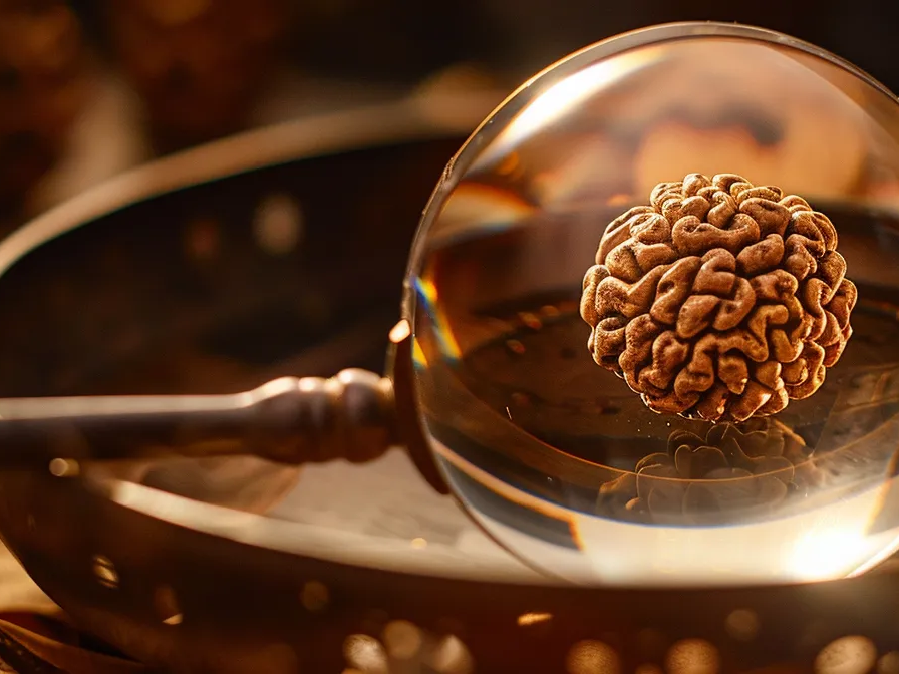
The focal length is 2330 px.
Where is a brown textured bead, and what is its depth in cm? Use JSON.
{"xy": [717, 299], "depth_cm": 21.1}
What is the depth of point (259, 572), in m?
0.194
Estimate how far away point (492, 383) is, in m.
0.216
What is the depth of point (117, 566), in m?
0.200
